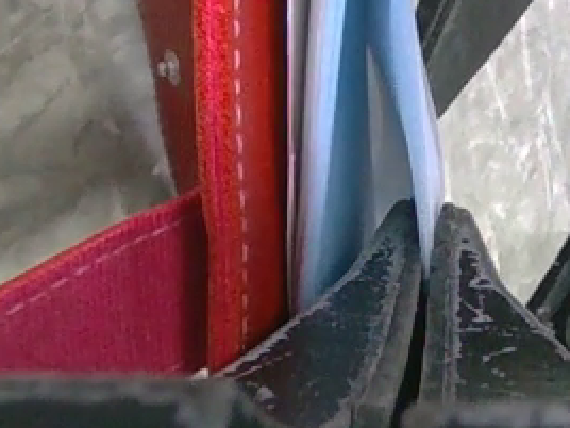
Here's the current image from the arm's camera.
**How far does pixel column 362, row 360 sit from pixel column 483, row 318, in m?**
Straight-line distance, pixel column 483, row 318 to pixel column 362, row 360: 0.016 m.

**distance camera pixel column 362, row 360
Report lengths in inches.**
Pixel column 362, row 360 sits 3.4 in from the camera.

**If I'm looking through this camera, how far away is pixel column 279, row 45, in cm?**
From the viewpoint of this photo, pixel column 279, row 45 is 12.8 cm away.

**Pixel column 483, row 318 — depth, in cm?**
Pixel column 483, row 318 is at a depth of 9.4 cm.

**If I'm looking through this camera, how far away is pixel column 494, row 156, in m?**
Pixel column 494, row 156 is at a depth of 0.396 m.

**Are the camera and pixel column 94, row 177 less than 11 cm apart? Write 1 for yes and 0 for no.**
0

